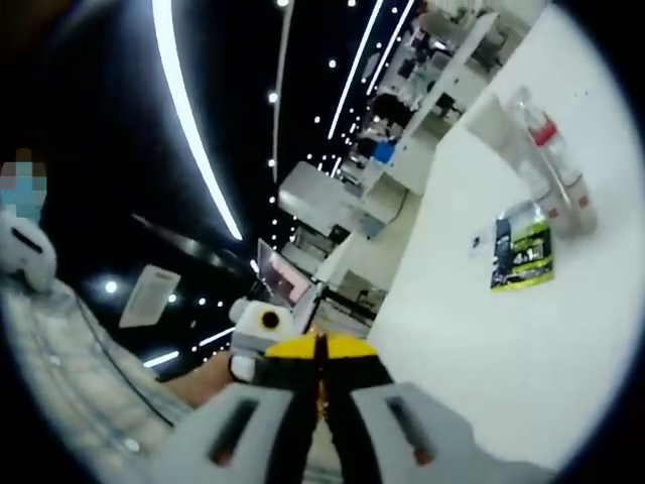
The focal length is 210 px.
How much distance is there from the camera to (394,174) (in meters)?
2.833

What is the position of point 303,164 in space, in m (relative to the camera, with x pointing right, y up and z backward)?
(-0.465, 1.858, -4.957)

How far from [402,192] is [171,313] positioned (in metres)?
5.063

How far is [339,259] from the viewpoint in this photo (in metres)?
2.048

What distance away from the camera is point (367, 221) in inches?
171.14

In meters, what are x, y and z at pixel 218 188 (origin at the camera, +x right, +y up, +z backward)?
(-1.385, 0.696, -2.503)

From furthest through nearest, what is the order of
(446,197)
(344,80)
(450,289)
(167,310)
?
(344,80)
(167,310)
(446,197)
(450,289)

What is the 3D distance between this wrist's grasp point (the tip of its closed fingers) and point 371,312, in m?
0.780

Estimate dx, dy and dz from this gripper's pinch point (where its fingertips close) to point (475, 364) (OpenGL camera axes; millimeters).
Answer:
(194, -112, -65)

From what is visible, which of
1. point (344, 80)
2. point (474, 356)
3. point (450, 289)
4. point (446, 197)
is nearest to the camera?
point (474, 356)

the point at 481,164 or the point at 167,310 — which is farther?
the point at 167,310

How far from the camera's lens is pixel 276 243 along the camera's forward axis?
19.324ft

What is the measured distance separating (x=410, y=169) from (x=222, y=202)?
8.843ft

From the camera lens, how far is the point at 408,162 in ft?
8.240

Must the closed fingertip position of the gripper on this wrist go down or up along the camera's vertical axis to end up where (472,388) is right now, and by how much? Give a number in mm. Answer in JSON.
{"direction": "down", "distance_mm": 134}

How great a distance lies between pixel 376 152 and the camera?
9.347 feet

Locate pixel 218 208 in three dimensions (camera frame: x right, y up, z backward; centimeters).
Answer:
(-154.7, 47.9, -283.9)

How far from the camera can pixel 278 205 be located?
17.634 ft

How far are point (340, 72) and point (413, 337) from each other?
5276 mm

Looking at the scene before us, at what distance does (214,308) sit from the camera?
477.6 cm

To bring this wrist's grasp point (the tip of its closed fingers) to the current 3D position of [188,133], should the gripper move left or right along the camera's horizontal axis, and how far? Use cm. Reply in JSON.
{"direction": "left", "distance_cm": 123.8}

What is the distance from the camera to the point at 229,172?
3136 millimetres

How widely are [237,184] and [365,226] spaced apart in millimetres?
2746

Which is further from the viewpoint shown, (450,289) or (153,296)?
(153,296)

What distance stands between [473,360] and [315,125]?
536.7 centimetres

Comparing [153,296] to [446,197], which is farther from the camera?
[153,296]

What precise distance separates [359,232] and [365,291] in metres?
2.595
